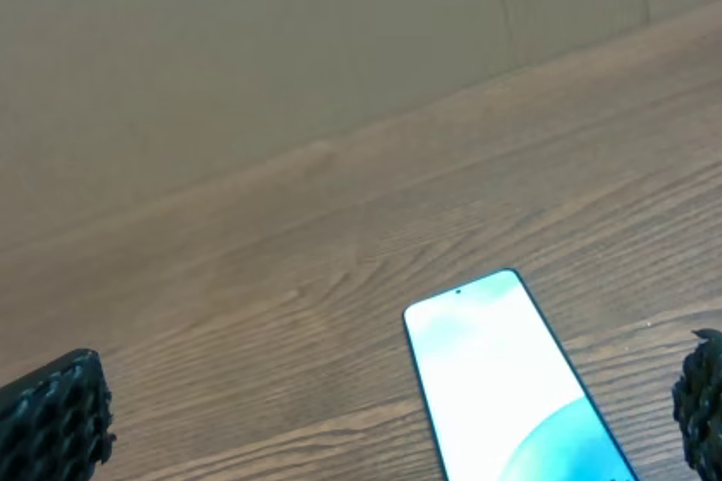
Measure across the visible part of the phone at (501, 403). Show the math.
Physical size ≈ 7.3 cm
Edges: (434, 429), (577, 376)
Size in the image = √((577 - 434)² + (429 - 376)²) = 153 px
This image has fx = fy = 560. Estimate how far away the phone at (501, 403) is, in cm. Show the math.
Depth = focal length × physical size / size in the image = 560 × 7.3 / 153 = 26.7 cm
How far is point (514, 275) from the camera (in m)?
0.335
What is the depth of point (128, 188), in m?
0.646
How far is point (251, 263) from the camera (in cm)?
46.1
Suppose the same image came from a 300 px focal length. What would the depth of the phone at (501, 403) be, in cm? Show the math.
Depth = focal length × physical size / size in the image = 300 × 7.3 / 153 = 14.3 cm
